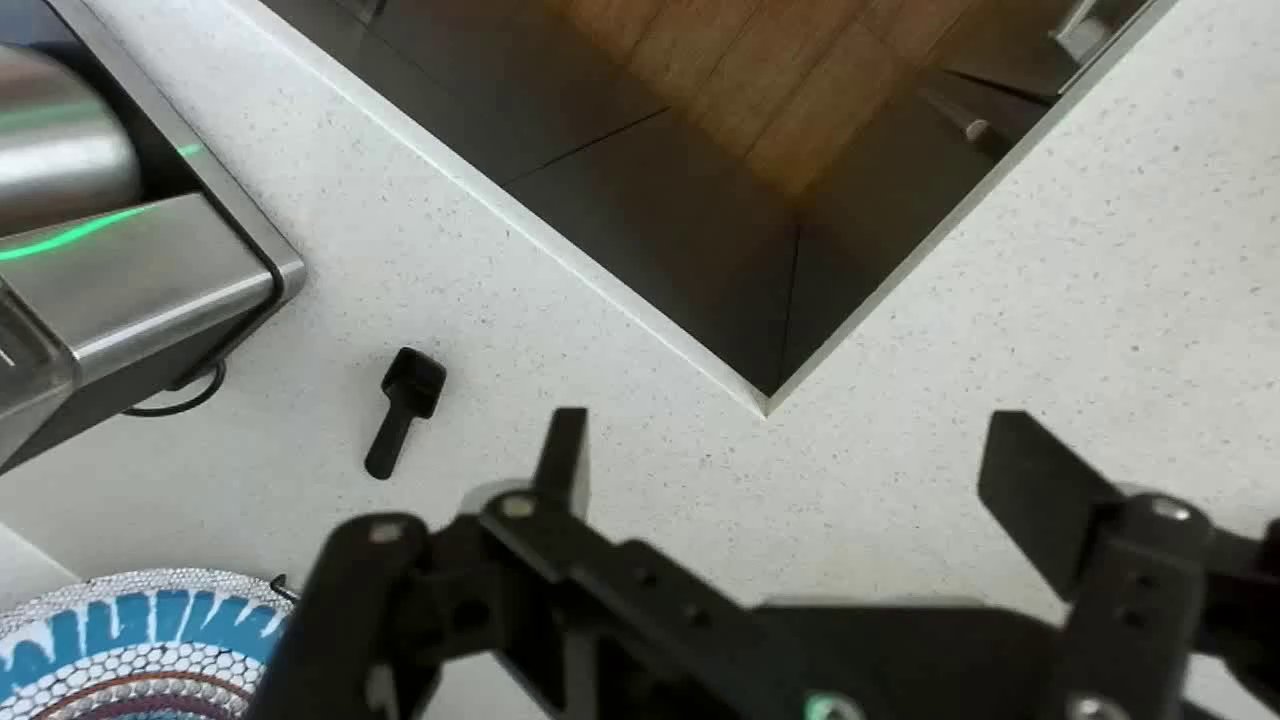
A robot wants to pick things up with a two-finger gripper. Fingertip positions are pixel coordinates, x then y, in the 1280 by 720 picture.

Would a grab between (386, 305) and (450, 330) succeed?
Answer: No

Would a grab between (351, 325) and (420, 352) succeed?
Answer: No

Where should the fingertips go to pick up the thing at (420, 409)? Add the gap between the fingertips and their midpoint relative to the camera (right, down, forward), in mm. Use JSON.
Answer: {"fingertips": [[375, 396], [463, 419]], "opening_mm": 67, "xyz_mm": [-161, 32, 524]}

